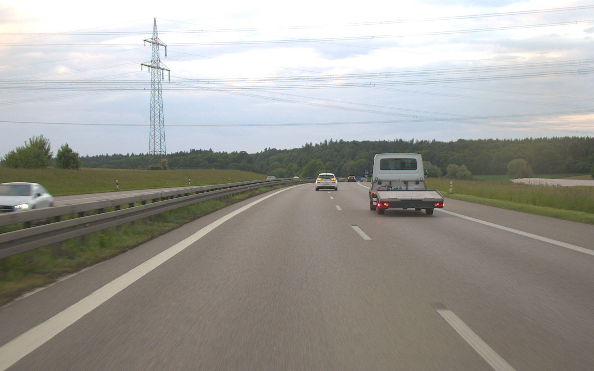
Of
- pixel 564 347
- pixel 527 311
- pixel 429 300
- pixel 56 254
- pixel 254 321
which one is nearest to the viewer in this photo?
pixel 564 347

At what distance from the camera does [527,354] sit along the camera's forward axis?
29.7ft

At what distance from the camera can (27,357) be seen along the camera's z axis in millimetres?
8717

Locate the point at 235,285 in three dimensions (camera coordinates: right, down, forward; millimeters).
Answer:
(-826, 1326, 14264)

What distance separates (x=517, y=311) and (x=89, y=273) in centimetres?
687

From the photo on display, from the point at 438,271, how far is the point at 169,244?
723 centimetres

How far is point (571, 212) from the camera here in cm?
3697

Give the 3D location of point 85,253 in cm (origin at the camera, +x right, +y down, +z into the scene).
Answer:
(-374, 119, 1893)

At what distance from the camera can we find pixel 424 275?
15.7 meters

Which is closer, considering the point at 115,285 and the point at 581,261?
the point at 115,285

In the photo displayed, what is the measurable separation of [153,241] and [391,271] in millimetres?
7636

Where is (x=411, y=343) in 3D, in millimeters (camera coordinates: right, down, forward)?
(1032, 1405, 9613)

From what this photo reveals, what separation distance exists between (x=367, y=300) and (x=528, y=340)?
313 centimetres

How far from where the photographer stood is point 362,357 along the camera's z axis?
8.79m

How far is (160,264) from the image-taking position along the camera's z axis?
17206 millimetres

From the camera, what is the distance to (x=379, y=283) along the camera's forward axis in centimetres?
1461

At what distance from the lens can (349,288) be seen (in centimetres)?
1402

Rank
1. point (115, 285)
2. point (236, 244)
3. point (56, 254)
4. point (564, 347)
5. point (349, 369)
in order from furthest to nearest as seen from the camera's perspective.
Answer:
point (236, 244), point (56, 254), point (115, 285), point (564, 347), point (349, 369)

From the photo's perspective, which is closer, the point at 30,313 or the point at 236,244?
the point at 30,313

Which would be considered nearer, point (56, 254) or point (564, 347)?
point (564, 347)

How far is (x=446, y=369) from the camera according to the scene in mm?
8303

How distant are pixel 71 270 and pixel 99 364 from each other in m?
7.81

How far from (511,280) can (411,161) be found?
2396cm
